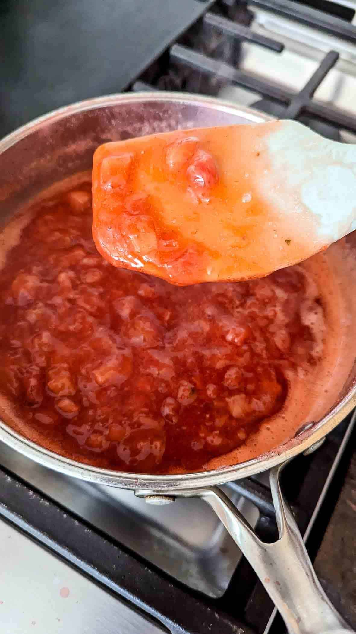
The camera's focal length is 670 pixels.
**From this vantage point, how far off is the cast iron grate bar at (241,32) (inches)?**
About 23 in.

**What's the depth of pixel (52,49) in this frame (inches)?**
About 24 in.

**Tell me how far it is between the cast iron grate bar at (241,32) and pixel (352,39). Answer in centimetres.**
About 10 cm.

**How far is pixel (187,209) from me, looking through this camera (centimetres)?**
About 45 cm.

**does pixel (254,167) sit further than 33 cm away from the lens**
Yes.

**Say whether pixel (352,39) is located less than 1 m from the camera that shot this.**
Yes.

